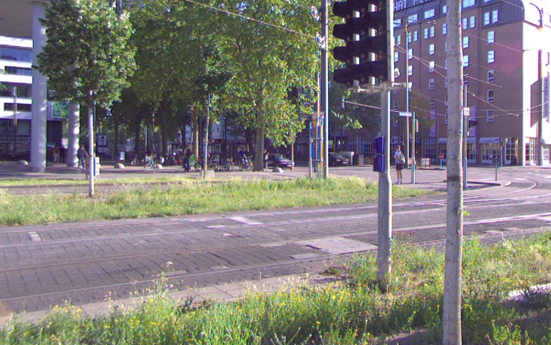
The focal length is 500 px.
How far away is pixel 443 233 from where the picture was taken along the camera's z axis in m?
9.64

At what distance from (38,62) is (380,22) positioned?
1179 cm

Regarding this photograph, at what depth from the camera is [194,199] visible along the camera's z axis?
1467cm

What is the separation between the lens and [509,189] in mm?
19896

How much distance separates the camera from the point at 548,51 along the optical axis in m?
71.6

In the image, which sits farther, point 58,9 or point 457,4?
point 58,9

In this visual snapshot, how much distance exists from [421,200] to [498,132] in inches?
2387

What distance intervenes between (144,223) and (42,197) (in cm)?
431

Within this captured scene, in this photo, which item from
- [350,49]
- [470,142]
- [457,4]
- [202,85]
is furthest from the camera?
[470,142]

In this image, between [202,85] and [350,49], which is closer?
[350,49]

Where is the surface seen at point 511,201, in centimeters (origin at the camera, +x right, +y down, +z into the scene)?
(746, 88, 1545)

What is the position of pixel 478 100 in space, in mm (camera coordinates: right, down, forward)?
(30193, -10279, 72081)

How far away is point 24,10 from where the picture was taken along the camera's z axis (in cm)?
3305

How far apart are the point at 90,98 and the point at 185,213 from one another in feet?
15.6

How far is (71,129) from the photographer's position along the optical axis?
39962 mm

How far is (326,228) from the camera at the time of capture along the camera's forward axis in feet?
33.4

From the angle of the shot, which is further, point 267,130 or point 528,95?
point 528,95

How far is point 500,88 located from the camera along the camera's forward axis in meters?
69.0

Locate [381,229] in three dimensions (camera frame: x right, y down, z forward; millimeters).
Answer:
(2176, 1115, 10140)

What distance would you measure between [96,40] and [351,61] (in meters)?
11.6

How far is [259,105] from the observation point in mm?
38781

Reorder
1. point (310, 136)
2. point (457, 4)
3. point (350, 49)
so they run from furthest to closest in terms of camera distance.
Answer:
point (310, 136) > point (350, 49) > point (457, 4)

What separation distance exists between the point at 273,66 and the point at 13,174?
17145 mm
